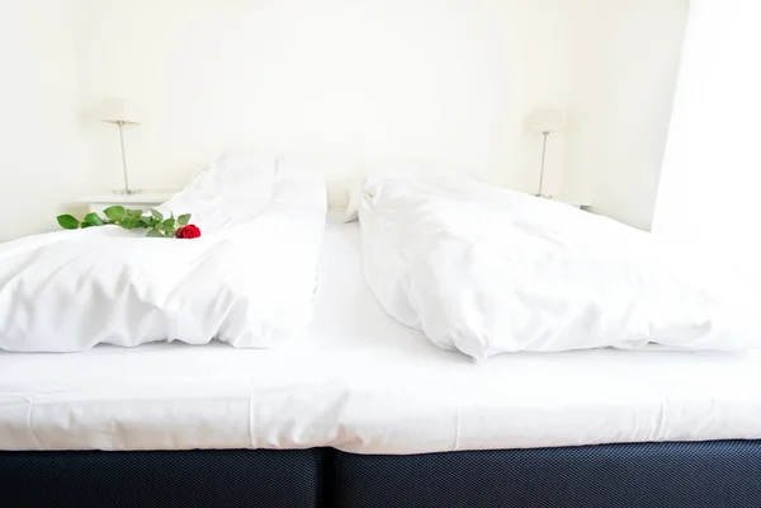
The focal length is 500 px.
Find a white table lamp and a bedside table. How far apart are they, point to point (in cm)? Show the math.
White table lamp: at (121, 120), depth ≈ 214.7 cm
Bedside table: at (127, 201), depth ≈ 213.9 cm
Gap in the image plane ≈ 34.9 cm
Depth gap = 214.7 − 213.9 = 0.8 cm
Distance = √(gap in the image plane² + depth gap²) = √(34.9² + 0.8²) = 34.9 cm
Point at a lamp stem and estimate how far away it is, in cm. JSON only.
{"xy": [123, 153], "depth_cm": 233.7}
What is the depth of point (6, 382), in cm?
84.3
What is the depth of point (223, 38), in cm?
232.3
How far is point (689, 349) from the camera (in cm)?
94.9
